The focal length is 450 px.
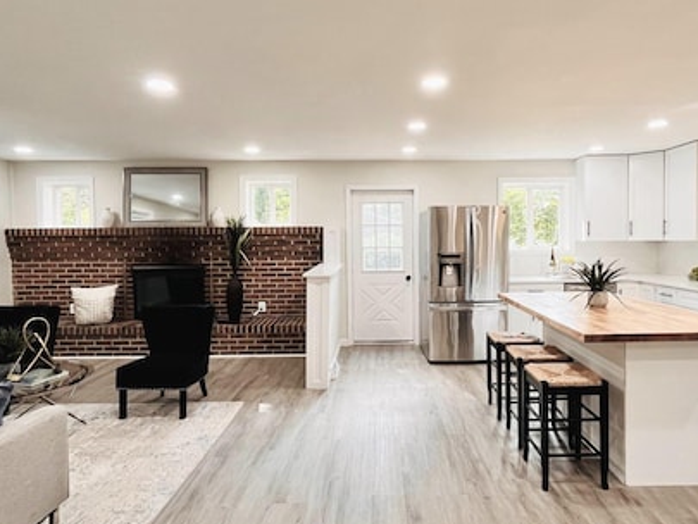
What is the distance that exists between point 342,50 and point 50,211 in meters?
5.35

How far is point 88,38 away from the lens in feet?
7.72

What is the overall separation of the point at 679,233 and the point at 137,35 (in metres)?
5.33

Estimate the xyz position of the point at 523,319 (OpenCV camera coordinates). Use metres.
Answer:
(2.03, 0.67, 5.09)

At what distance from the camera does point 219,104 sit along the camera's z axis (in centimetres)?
344

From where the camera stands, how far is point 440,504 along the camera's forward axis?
2.35 meters

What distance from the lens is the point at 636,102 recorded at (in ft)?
10.5

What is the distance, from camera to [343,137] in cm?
446

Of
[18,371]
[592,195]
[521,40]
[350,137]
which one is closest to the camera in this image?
[521,40]

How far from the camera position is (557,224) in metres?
5.75

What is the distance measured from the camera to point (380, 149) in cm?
505

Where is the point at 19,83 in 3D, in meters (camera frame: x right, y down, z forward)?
(-2.10, -1.15, 3.08)

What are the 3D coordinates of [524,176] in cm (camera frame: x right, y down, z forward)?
(232, -112, 571)

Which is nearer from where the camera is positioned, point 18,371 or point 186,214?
point 18,371

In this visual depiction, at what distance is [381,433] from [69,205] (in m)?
5.20

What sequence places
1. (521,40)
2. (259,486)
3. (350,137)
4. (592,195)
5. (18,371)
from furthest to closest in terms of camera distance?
(592,195)
(350,137)
(18,371)
(259,486)
(521,40)

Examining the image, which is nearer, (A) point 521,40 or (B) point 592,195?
(A) point 521,40

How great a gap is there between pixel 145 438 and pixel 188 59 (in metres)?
2.53

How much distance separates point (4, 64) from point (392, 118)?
2537 mm

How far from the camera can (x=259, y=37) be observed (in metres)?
2.29

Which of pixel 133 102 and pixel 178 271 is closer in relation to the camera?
pixel 133 102

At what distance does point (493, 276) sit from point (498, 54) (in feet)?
9.99

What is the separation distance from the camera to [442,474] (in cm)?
263
